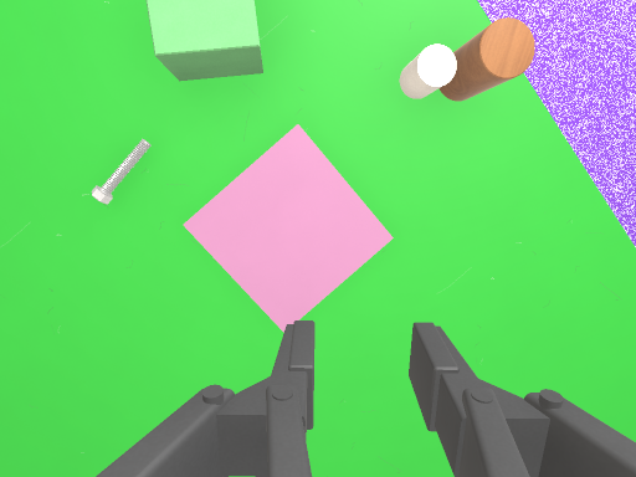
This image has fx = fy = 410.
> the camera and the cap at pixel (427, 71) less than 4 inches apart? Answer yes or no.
no
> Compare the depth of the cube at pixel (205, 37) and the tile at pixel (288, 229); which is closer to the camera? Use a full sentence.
Looking at the cube at pixel (205, 37) and the tile at pixel (288, 229), what sits nearer the lens is the cube.
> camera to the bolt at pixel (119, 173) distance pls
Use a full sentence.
From the viewpoint of this photo, the bolt at pixel (119, 173) is 8.8 inches away.
